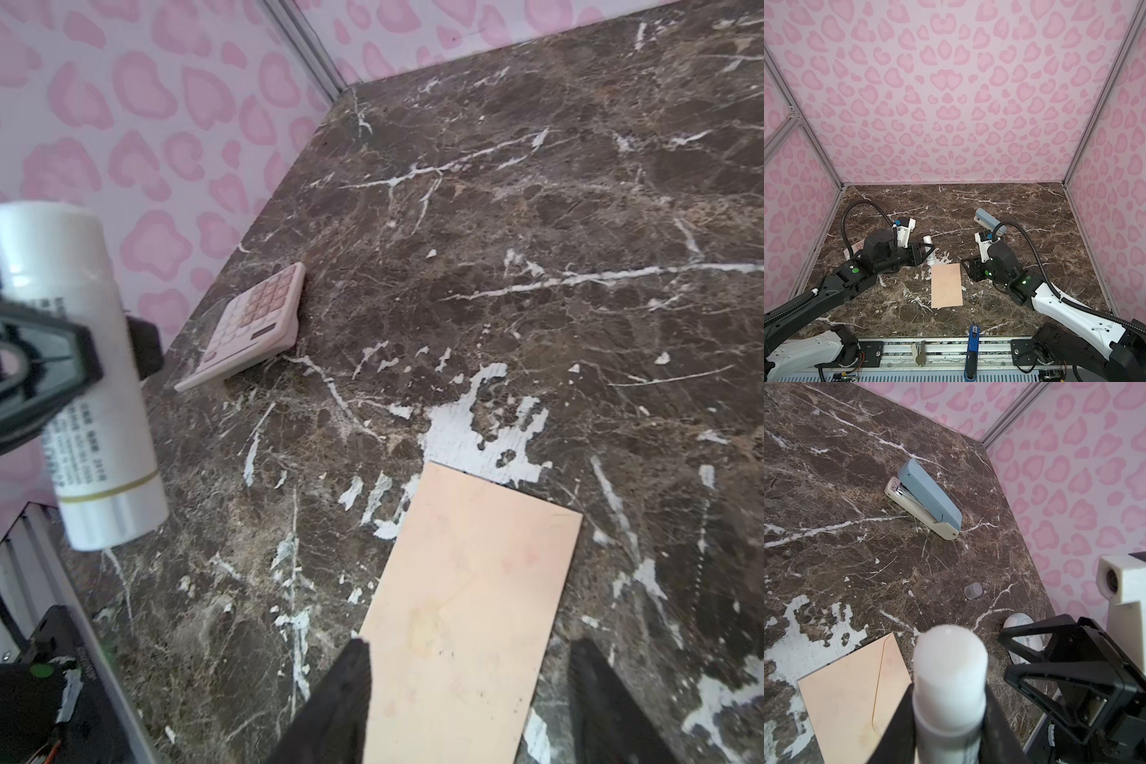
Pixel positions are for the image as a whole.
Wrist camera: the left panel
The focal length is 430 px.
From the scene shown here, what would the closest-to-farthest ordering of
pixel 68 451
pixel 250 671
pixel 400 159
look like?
pixel 68 451, pixel 250 671, pixel 400 159

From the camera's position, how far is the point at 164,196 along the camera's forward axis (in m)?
0.67

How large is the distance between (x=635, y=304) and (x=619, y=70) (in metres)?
0.25

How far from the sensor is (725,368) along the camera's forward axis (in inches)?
7.96

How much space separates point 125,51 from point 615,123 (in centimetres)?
61.1

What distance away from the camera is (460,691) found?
21.9 centimetres

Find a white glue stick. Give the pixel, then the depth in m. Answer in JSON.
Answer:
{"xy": [115, 428], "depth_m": 0.141}

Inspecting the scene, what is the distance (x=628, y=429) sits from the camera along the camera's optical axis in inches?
8.73

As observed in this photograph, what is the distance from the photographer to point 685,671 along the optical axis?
165mm

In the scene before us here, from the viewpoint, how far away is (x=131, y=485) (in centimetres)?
14.4

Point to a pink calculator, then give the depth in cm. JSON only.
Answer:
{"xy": [248, 323], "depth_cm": 48.6}

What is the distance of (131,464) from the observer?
0.14 meters

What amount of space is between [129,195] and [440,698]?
679 millimetres

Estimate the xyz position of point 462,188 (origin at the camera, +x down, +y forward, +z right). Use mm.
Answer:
(-178, 413, 82)

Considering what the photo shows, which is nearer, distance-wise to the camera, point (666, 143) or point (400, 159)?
point (666, 143)

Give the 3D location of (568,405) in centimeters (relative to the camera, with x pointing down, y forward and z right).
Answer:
(1.3, 25.1, 11.8)

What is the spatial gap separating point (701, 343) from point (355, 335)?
0.924 ft

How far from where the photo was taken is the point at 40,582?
21.24 inches

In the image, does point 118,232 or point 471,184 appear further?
point 118,232
